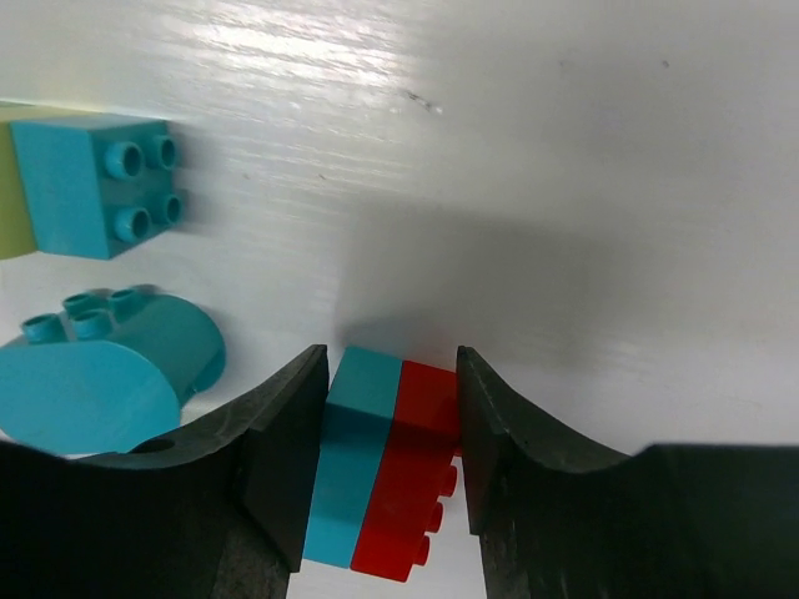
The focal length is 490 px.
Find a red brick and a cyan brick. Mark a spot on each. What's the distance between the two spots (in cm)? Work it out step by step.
Red brick: at (412, 479), depth ≈ 13.7 cm
Cyan brick: at (356, 451), depth ≈ 13.5 cm
Gap across the image ≈ 1.8 cm
Depth gap = 13.7 - 13.5 = 0.2 cm
Distance = √(gap across the image² + depth gap²) = √(1.8² + 0.2²) = 1.8 cm
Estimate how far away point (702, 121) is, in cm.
12.4
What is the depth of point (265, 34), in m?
0.124
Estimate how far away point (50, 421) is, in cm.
14.3
